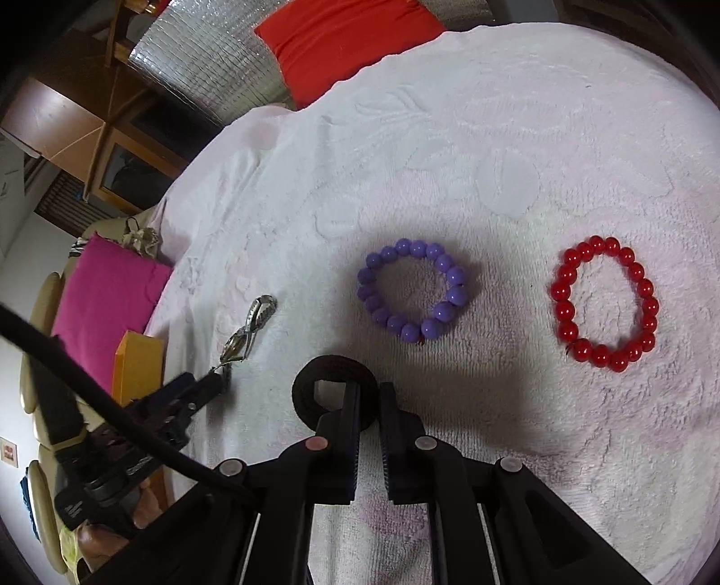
Comparing the point at [254, 333] and the point at [308, 159], the more distant object is the point at [308, 159].
The scene depth at the point at [403, 297] is 13.8 cm.
The point at [172, 220] lies at roughly 52.1 cm from the camera.
The Euclidean distance from the point at [504, 107] to the point at [172, 220] measures 68.8 cm.
Looking through the camera, the point at [504, 107] is about 14.4 cm away.
